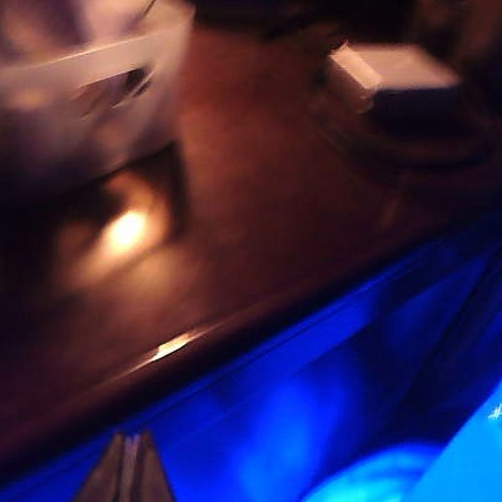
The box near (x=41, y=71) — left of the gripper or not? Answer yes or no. Yes
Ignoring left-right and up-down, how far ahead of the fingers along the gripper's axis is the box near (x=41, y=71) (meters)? 0.216m
